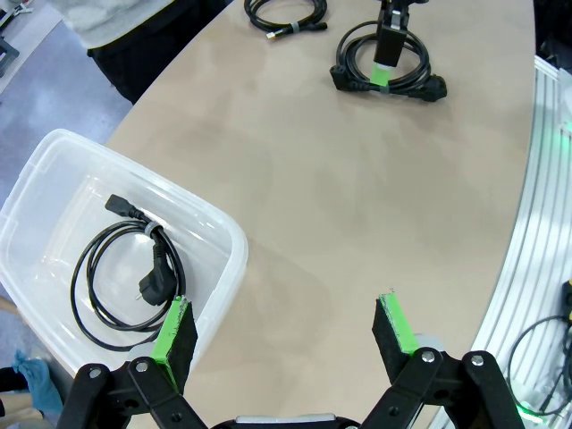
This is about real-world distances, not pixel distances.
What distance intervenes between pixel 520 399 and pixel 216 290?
55.1 cm

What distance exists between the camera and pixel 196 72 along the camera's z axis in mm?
485

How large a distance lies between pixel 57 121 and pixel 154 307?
2.02 metres

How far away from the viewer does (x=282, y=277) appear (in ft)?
1.22

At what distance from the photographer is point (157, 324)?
1.145 feet

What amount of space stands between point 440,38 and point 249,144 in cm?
39.5

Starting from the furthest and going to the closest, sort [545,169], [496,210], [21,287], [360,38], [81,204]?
[545,169]
[360,38]
[81,204]
[496,210]
[21,287]

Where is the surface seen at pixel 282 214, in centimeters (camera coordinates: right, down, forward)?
(-0.4, -0.7, 39.6)

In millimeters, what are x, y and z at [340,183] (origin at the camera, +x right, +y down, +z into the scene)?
(68, -46, 401)

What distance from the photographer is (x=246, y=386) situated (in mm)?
337

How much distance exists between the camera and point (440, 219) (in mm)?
375

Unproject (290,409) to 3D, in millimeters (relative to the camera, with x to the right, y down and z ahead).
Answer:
(5, 215, 325)

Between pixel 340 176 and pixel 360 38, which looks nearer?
pixel 340 176

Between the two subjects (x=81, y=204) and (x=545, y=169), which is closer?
(x=81, y=204)

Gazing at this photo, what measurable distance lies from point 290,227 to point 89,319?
0.966 ft

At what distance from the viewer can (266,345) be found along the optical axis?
350 millimetres

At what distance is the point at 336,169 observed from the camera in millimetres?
408

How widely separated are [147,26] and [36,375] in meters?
1.56

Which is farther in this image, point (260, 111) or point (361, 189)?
point (260, 111)

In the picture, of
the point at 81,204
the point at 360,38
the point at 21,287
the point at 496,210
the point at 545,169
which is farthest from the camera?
the point at 545,169

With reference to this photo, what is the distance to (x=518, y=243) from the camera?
494 mm

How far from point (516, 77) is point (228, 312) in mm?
606

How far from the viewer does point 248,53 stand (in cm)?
48.7
